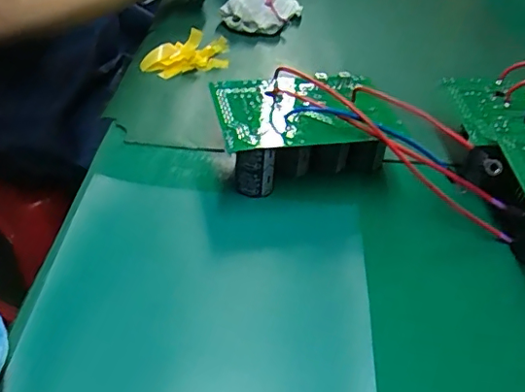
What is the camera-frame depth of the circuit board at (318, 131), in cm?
49.6
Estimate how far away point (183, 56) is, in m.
0.611
